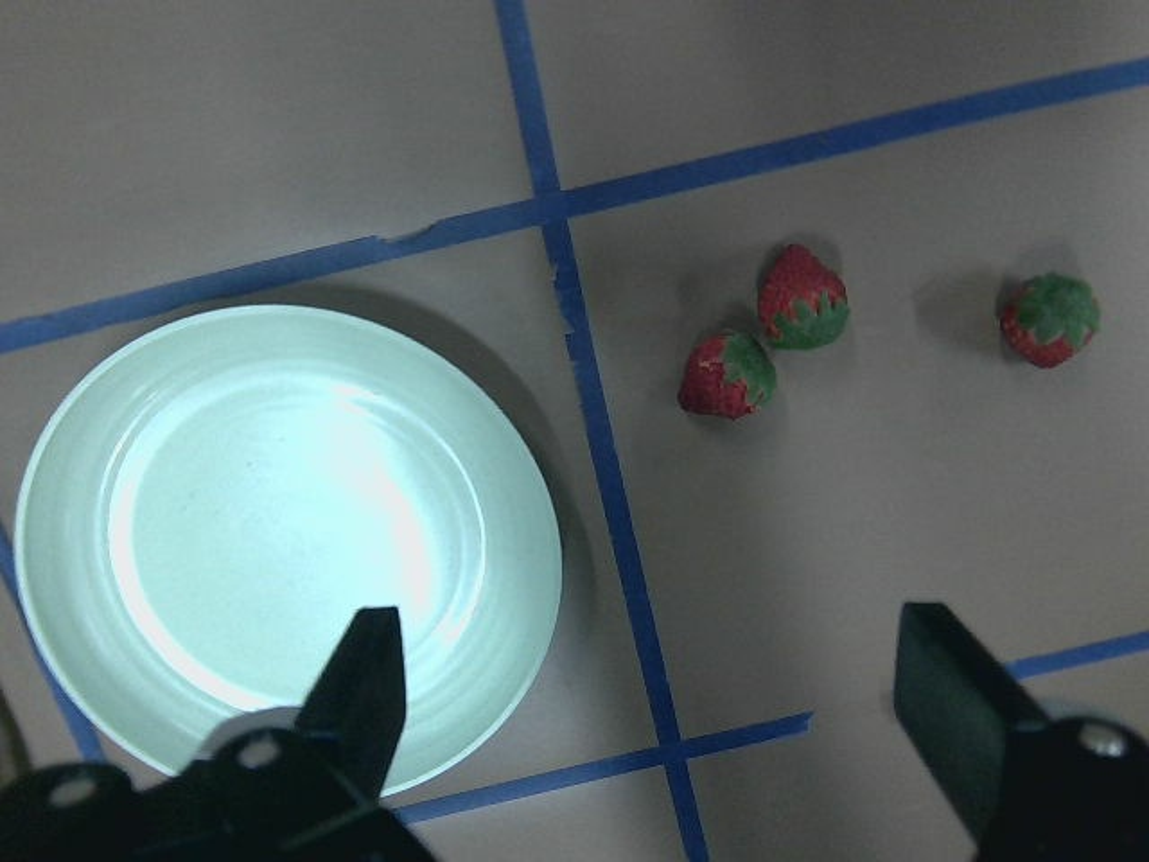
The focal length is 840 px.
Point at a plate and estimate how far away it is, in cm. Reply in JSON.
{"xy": [264, 471], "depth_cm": 31.4}
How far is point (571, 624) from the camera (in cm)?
34.6
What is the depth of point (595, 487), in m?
0.331
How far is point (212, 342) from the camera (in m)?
0.294
